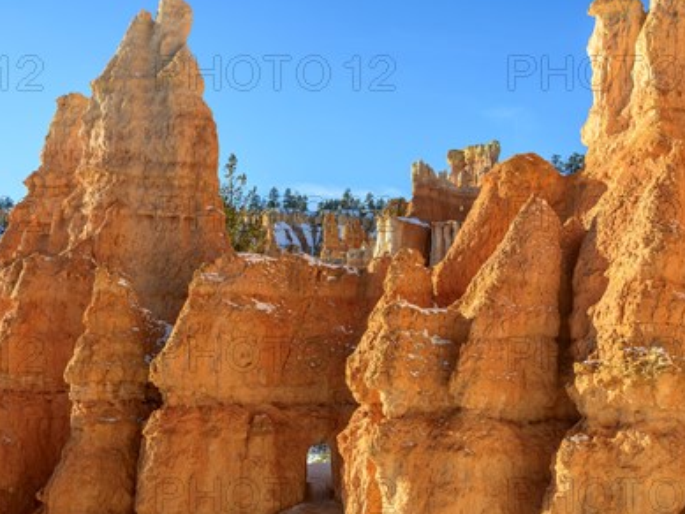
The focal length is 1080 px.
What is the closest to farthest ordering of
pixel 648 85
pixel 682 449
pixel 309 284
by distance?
1. pixel 682 449
2. pixel 648 85
3. pixel 309 284

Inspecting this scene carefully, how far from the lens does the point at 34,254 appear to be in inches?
1164

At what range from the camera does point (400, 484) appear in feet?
66.9

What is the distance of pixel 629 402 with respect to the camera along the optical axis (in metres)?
18.4

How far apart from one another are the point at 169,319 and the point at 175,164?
450 centimetres

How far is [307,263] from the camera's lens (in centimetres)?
2677

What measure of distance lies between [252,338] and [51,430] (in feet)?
22.9

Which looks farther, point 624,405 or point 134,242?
point 134,242

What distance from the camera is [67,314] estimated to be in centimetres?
2885

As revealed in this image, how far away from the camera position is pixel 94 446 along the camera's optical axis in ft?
84.1

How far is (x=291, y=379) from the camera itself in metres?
25.8

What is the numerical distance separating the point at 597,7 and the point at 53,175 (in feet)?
59.1

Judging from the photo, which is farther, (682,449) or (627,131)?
(627,131)

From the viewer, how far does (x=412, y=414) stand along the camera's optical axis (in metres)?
21.0

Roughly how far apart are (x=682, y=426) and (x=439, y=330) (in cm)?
518

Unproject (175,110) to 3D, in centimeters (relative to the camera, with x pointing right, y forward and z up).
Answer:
(-474, 3054, 416)

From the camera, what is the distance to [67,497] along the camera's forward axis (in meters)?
25.0

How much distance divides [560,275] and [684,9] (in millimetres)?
6350

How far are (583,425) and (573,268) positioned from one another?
13.0ft

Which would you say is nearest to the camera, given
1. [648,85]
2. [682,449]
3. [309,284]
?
[682,449]

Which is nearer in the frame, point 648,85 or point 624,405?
point 624,405

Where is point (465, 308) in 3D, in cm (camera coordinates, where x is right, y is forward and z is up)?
(249, 2186, -105)

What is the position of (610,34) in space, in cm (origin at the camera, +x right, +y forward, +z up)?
(671, 2719, 558)
